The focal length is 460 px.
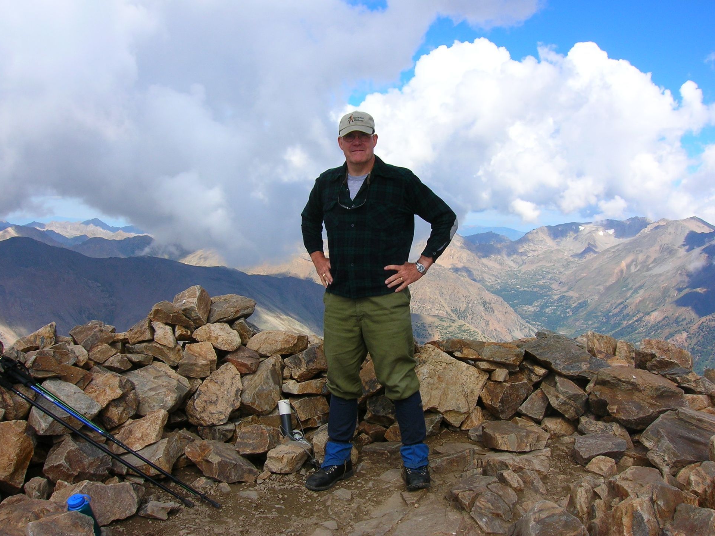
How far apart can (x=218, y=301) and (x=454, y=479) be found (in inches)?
223

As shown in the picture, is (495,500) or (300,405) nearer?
(495,500)

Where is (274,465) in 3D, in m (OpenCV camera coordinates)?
(-1.21, 2.89, 6.70)

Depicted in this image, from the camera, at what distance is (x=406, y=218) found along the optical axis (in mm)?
6278

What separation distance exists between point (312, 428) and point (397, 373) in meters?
2.83

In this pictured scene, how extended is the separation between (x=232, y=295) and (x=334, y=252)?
4.50 meters

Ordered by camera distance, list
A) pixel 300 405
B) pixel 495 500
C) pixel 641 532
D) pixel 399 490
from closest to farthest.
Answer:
pixel 641 532 → pixel 495 500 → pixel 399 490 → pixel 300 405

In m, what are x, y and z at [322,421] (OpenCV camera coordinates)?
(-0.62, 2.73, 8.14)

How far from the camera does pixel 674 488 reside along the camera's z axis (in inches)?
186

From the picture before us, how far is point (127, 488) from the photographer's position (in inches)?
221

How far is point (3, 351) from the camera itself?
21.7 feet

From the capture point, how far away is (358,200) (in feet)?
19.8

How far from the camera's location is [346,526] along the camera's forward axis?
5.33 meters

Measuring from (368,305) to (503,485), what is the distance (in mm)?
2735

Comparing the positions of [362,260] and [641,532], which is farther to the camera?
[362,260]

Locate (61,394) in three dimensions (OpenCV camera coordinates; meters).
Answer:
(-4.41, 1.87, 6.80)

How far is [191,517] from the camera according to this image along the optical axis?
221 inches

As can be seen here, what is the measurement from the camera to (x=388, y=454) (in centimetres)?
716

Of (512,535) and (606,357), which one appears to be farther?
(606,357)

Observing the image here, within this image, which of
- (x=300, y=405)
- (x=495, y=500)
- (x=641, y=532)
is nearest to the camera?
(x=641, y=532)

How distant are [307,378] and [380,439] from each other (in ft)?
5.65

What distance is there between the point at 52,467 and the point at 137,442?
1.13m

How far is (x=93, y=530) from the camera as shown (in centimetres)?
437
